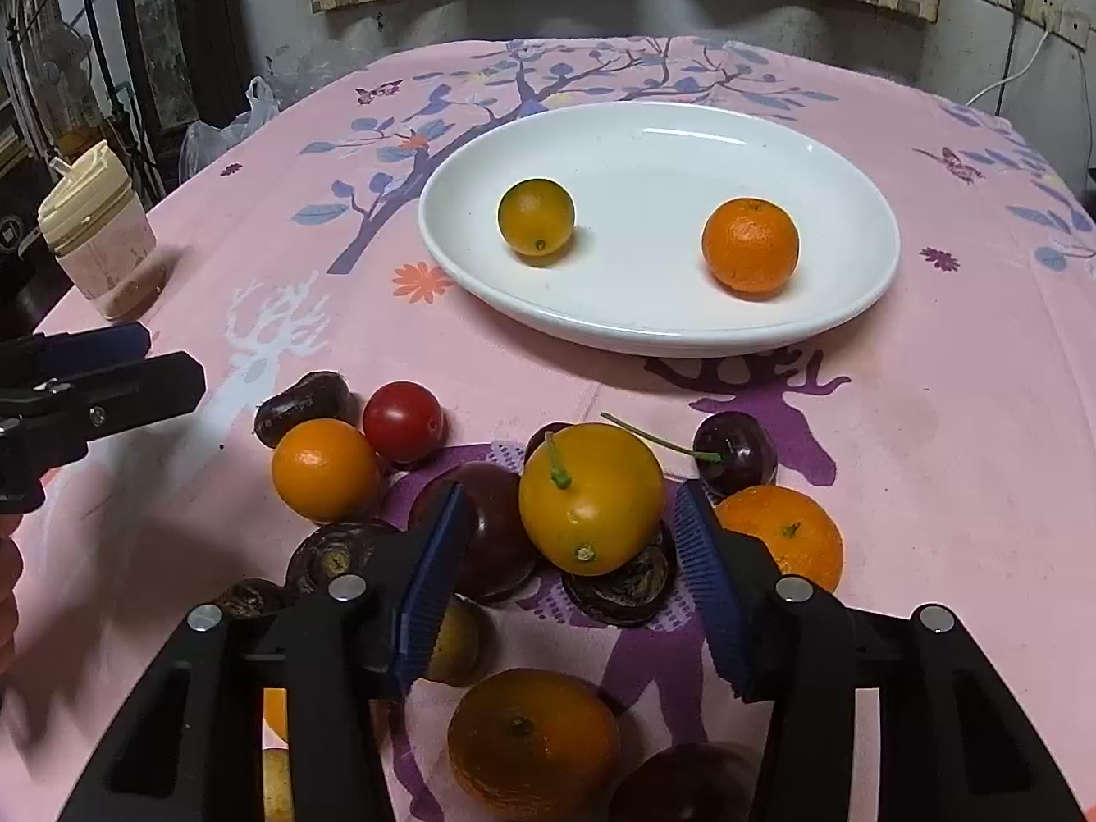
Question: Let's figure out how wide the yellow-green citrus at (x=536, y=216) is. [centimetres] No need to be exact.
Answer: 4 centimetres

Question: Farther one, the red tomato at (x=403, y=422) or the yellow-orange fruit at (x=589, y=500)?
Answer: the red tomato

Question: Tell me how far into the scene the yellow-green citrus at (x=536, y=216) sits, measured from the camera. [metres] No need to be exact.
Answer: 0.23 metres

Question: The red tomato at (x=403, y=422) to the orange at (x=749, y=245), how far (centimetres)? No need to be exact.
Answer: 15 centimetres

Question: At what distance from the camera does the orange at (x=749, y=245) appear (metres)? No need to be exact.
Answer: 0.20 metres

